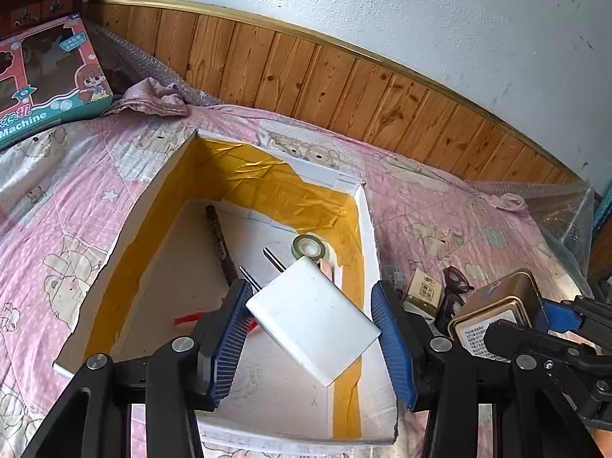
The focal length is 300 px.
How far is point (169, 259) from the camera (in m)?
0.33
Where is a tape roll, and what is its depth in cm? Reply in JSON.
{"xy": [308, 245], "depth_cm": 42.4}
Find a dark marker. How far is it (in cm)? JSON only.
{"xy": [221, 244], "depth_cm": 36.7}
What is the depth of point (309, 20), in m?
0.55
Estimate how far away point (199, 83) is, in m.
0.64
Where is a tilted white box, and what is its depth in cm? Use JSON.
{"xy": [311, 322], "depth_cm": 9.9}
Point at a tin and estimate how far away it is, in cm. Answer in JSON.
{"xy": [498, 308], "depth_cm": 12.2}
